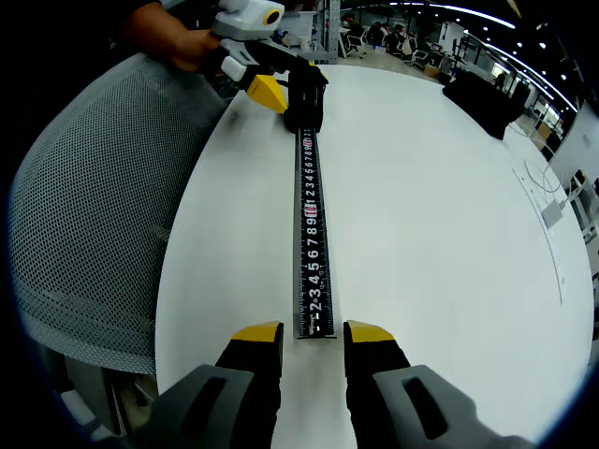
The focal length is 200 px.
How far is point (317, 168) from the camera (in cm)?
19.5
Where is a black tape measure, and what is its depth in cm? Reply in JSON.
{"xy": [314, 299], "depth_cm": 13.0}
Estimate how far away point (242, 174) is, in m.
0.209
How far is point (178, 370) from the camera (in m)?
0.110
